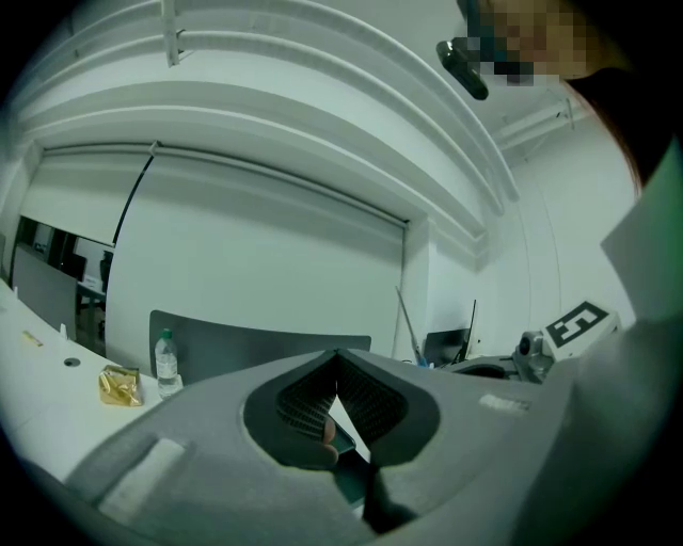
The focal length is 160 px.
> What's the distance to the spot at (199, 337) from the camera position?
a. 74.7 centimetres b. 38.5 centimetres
b. 38.5 centimetres
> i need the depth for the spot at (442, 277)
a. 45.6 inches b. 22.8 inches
a. 45.6 inches
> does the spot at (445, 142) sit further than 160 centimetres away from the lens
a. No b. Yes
a. No
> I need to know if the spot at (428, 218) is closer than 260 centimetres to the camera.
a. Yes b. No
a. Yes
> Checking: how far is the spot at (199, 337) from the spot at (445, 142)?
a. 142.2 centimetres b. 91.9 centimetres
a. 142.2 centimetres
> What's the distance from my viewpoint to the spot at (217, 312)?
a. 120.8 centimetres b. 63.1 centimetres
b. 63.1 centimetres
